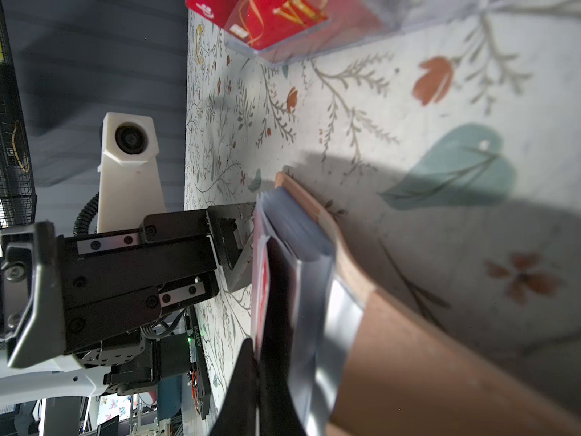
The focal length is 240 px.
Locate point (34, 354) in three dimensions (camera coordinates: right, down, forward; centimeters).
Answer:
(-11.6, 5.8, 9.7)

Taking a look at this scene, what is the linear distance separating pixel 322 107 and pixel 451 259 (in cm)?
7.6

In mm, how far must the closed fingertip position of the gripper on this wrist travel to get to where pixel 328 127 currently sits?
92

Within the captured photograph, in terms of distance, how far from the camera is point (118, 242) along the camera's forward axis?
0.149 meters

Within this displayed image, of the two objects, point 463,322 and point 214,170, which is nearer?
point 463,322

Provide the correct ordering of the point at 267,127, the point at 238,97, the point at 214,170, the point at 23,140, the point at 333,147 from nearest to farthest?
1. the point at 333,147
2. the point at 267,127
3. the point at 238,97
4. the point at 214,170
5. the point at 23,140

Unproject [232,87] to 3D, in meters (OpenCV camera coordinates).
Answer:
(-0.057, -0.117, 0.225)

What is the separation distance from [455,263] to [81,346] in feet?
0.564

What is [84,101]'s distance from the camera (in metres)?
0.449

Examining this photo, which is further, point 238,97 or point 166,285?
point 238,97

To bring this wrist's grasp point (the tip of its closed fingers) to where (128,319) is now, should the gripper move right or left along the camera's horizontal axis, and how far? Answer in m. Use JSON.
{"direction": "left", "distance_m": 0.085}

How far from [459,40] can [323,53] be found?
5.9cm

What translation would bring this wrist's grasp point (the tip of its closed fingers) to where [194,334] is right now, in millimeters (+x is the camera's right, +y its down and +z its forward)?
(-166, 152, 340)

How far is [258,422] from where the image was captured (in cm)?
6.4

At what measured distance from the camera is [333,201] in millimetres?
109

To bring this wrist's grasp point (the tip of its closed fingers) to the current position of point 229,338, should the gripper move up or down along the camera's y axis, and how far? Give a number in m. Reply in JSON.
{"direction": "down", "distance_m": 0.073}

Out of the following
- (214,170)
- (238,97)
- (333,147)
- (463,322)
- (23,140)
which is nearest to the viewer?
(463,322)

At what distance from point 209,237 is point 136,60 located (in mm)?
499

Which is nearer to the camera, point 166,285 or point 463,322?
point 463,322

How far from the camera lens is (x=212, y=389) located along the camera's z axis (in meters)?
0.337

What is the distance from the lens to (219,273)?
194 millimetres

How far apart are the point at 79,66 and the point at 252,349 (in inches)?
24.49

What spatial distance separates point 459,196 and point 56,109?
2.173 feet

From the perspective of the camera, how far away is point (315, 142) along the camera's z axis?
0.388 ft

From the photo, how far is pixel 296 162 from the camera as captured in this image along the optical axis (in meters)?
0.134

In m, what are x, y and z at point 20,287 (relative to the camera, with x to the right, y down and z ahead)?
(-0.137, 0.033, 0.107)

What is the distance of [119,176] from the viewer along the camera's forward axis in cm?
16.1
